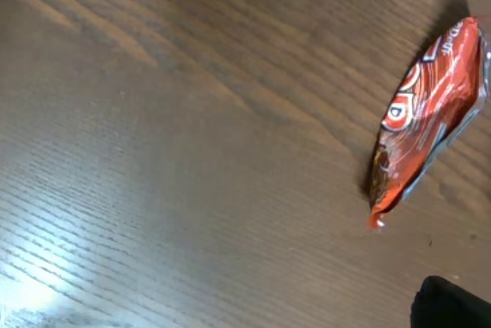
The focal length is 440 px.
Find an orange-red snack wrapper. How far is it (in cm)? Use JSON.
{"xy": [443, 93], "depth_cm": 31.3}
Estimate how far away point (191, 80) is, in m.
0.32
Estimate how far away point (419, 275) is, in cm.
35.0
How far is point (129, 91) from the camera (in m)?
0.31
